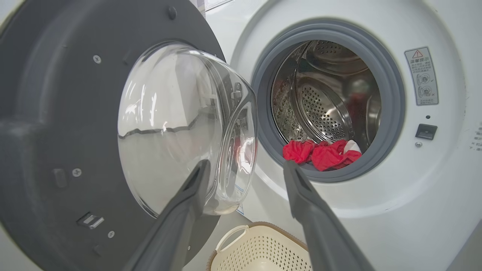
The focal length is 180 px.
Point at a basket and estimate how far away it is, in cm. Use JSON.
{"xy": [265, 249], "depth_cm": 56.0}
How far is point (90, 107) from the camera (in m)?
0.16
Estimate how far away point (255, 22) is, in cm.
39.2
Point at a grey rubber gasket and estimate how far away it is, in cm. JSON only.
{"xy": [332, 30], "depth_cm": 30.0}
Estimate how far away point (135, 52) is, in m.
0.20
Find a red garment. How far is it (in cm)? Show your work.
Pixel: (296, 149)
Endpoints: (282, 152), (311, 151)
Size in the image = sqrt((311 - 282)^2 + (152 - 151)^2) = 29 px
True size: about 7.2 cm
Distance from the camera = focal length * true size / size in the image = 180 * 7.2 / 29 = 44.7 cm
